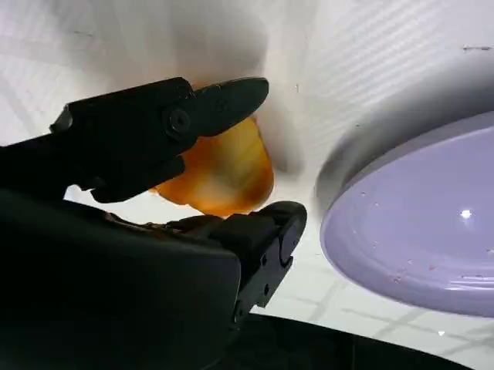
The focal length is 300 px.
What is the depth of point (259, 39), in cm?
13.0
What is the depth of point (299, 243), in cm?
25.8
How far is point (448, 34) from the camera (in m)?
0.112
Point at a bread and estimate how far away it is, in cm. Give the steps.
Position in the image: (225, 181)
Opposite edges: (168, 200), (267, 156)
Size in the image = sqrt((267 - 168)**2 + (200 - 156)**2) = 108 px
True size ~ 5.9 cm
Depth = focal length * true size / size in the image = 300 * 5.9 / 108 = 16.4 cm
